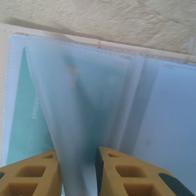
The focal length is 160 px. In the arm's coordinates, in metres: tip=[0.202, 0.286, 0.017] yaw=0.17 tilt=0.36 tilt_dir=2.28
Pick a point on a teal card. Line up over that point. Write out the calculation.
Teal card: pixel (22, 118)
Going straight down, the gripper lands at: (81, 155)
Error right in the image ≈ -0.038 m
Error up in the image ≈ 0.020 m
Image right, in the arm's axes = (cos(yaw), sin(yaw)) = (cos(0.17), sin(0.17)) = (0.986, 0.169)
Image up, in the arm's axes = (-sin(yaw), cos(yaw)) = (-0.169, 0.986)
Move = error right * image right + error up * image up = -0.038 * (0.986, 0.169) + 0.020 * (-0.169, 0.986) = (-0.041, 0.013) m
Target = tip + move = (0.202, 0.286) + (-0.041, 0.013) = (0.161, 0.299) m
Distance to move = sqrt((-0.041)^2 + 0.013^2) = 0.043 m
Already lined up (within 0.02 m)? 0.043 >= 0.02, so no
